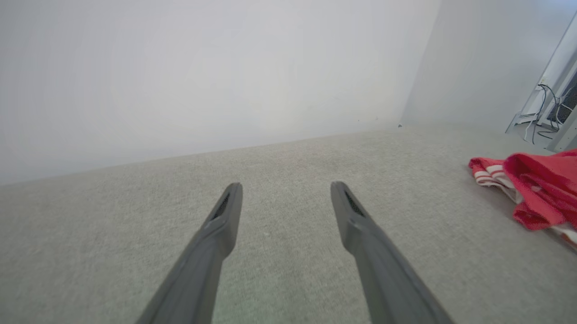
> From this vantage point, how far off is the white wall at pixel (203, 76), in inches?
~16.3 inches
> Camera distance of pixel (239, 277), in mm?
~152 millimeters
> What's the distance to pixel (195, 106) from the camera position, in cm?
~43.6 centimeters
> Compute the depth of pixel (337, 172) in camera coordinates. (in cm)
~27.3 centimeters
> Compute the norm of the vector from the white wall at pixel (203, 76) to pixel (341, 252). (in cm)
~38.2 centimeters
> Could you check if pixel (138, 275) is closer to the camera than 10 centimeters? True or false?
false
